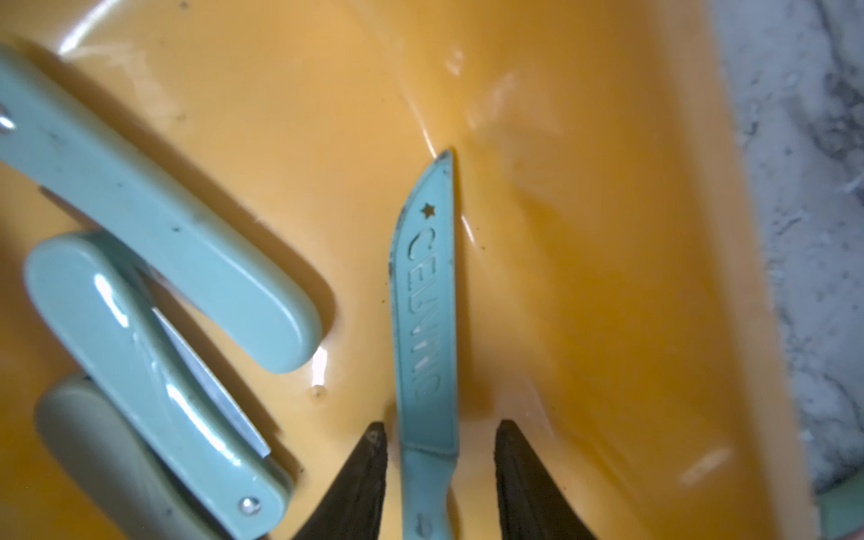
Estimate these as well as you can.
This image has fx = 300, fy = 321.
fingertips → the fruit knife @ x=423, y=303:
42 mm
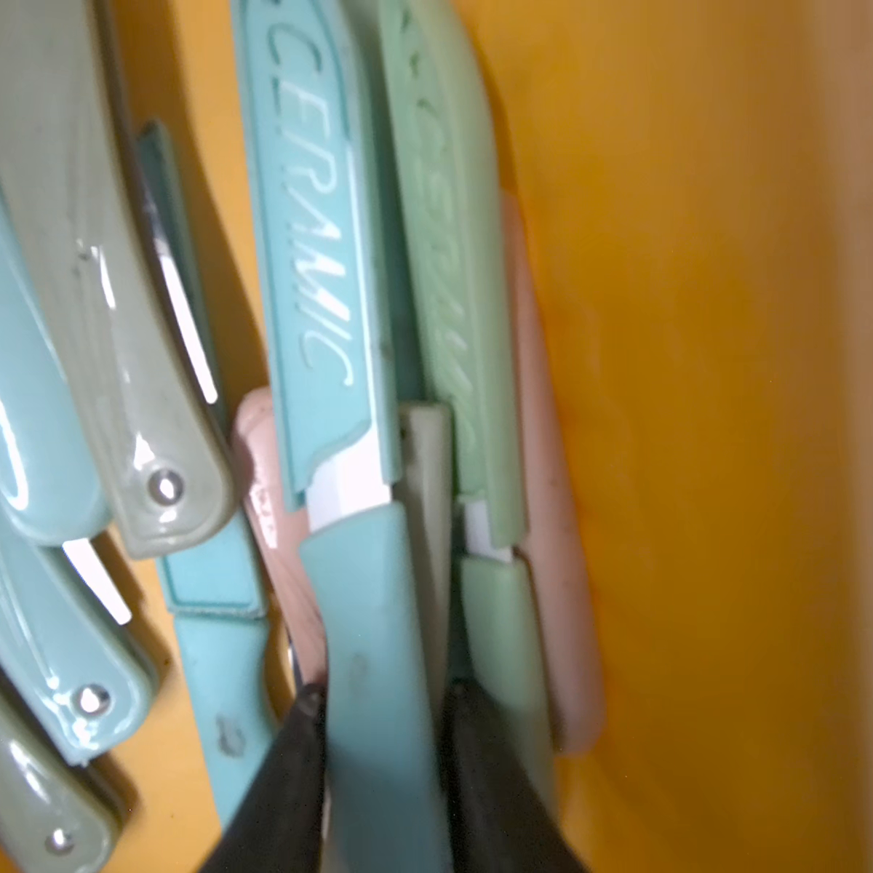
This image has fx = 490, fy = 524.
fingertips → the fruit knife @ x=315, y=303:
73 mm
